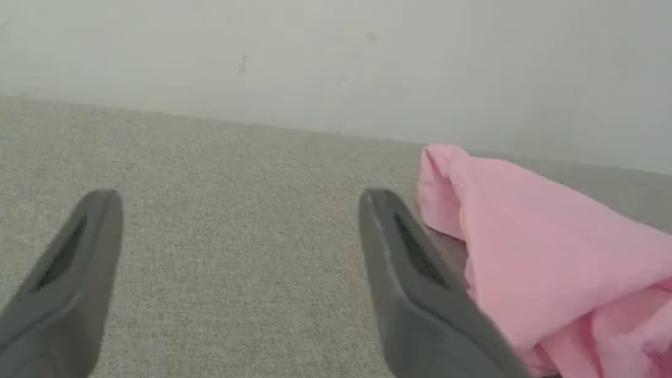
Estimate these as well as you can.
Q: Tell me how far into the scene pixel column 667, row 266 sits, measured from the camera.
A: About 26.1 centimeters
Q: Tell me how far into the scene pixel column 167, row 152 sits, measured from the camera.
A: About 37.3 centimeters
Q: Tell me how far into the scene pixel column 283, row 215 sits, measured from the camera.
A: About 34.4 centimeters
Q: Tell me how far into the scene pixel column 249, row 325 sits, measured from the camera.
A: About 26.4 centimeters
Q: Tell me how far into the scene pixel column 336, row 161 sits, measured from the camera.
A: About 43.3 centimeters
Q: Tell me how far into the scene pixel column 589, row 298 sits, measured from the camera.
A: About 25.8 centimeters
Q: Judge whether pixel column 548, row 334 lies more than 50 centimeters away from the camera. Answer yes or no.
A: No
